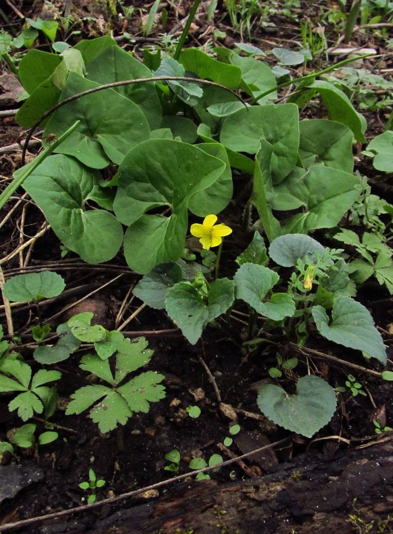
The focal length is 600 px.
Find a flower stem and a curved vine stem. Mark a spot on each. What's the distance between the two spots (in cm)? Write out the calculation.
Flower stem: at (218, 259), depth ≈ 28.2 cm
Curved vine stem: at (118, 85), depth ≈ 28.8 cm
Offset across the image ≈ 9.6 cm
Depth offset = 28.8 − 28.2 = 0.6 cm
Straight-line distance = √(offset across the image² + depth offset²) = √(9.6² + 0.6²) = 9.6 cm
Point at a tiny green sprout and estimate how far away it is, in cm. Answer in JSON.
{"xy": [92, 486], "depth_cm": 23.8}
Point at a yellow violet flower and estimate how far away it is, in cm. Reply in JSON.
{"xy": [210, 231], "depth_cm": 26.8}
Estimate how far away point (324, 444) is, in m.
0.255
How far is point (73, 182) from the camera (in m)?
0.291
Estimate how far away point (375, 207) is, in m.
0.322
